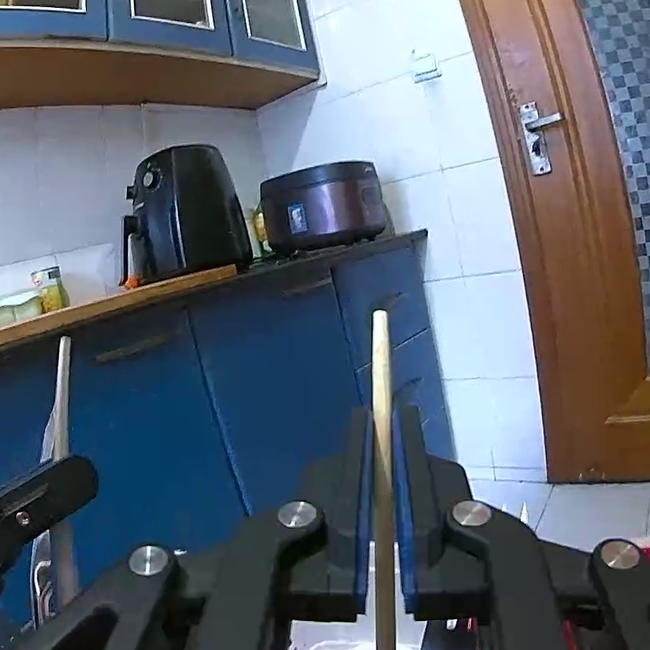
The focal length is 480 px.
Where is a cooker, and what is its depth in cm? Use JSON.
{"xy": [325, 209], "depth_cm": 113.7}
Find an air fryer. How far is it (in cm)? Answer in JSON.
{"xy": [187, 217], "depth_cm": 91.0}
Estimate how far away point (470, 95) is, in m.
1.18
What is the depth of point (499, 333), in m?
1.30
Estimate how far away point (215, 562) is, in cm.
6.9
